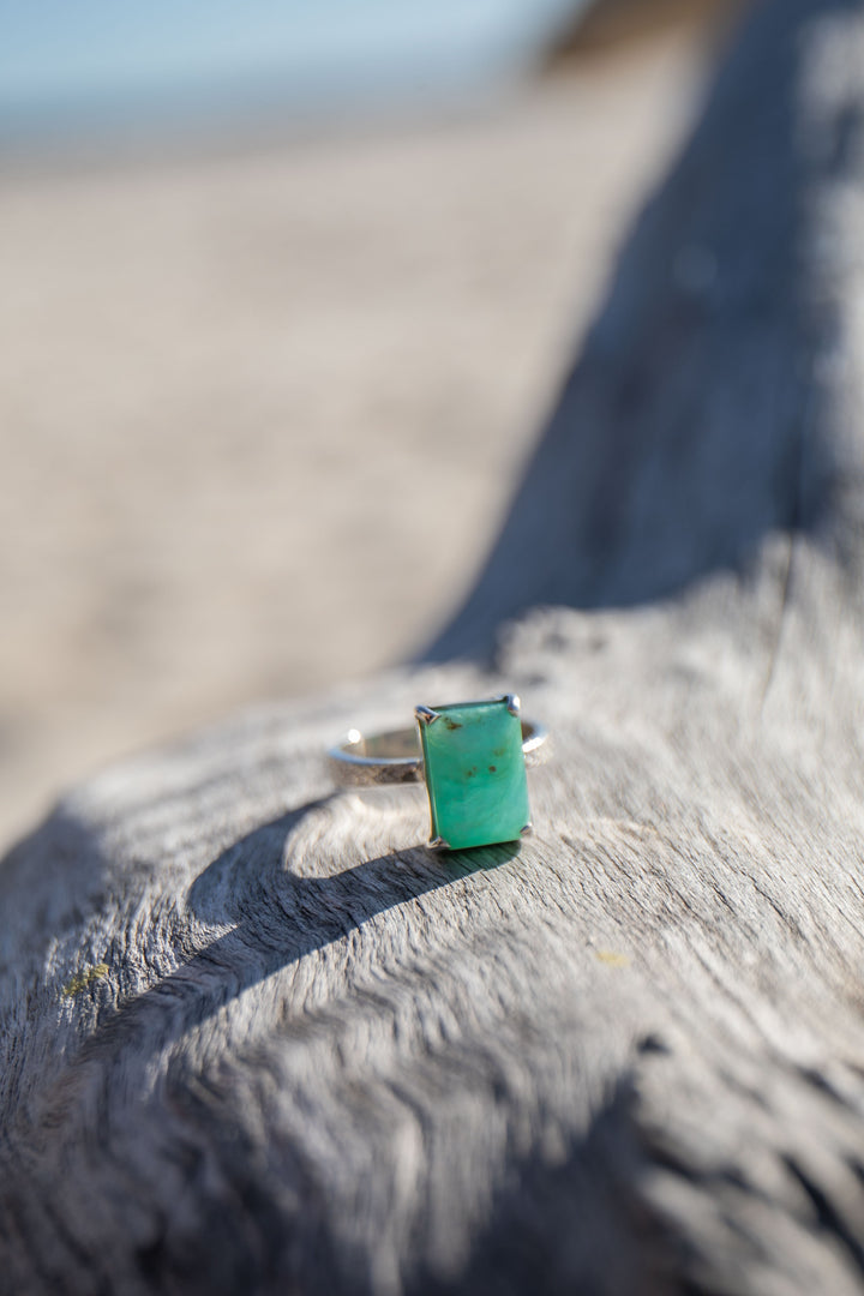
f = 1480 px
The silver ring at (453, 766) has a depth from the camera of 131 millimetres.
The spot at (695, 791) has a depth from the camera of 133 millimetres.
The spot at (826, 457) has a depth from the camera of 176 millimetres.
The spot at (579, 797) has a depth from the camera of 134 millimetres.
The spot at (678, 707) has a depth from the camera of 149 millimetres.
